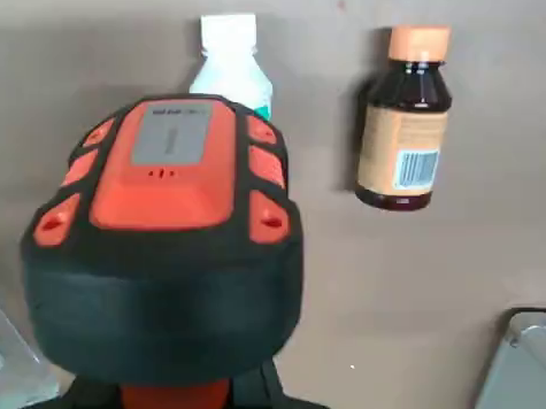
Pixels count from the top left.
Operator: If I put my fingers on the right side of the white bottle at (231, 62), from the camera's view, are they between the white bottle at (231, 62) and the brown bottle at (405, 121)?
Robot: yes
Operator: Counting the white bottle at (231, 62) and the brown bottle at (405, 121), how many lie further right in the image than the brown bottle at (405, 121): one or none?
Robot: none
